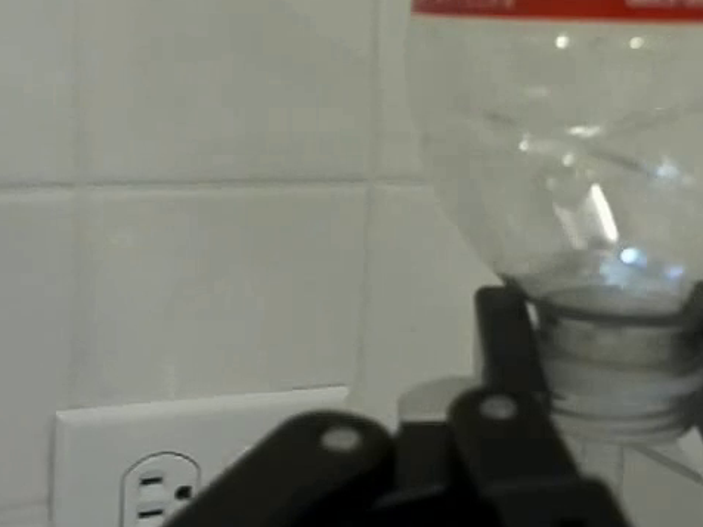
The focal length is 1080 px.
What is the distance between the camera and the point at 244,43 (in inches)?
14.75

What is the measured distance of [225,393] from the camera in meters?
0.395

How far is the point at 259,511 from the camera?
10.9cm

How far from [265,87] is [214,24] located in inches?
1.10

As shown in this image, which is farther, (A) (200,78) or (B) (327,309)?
(B) (327,309)

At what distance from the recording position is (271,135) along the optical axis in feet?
1.263

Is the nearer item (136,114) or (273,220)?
(136,114)

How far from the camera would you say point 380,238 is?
1.347ft

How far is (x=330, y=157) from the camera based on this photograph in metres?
0.396

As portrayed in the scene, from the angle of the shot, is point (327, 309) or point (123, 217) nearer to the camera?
point (123, 217)

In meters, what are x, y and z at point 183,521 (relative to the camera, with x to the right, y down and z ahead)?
(-0.016, 0.025, 0.109)

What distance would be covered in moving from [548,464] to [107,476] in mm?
292

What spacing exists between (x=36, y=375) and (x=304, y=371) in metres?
0.096

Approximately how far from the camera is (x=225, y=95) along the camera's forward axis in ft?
1.230

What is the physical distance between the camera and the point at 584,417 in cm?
15.6

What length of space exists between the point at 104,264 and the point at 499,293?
0.762ft

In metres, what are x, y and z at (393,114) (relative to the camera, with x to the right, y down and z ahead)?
(0.016, -0.056, 0.403)
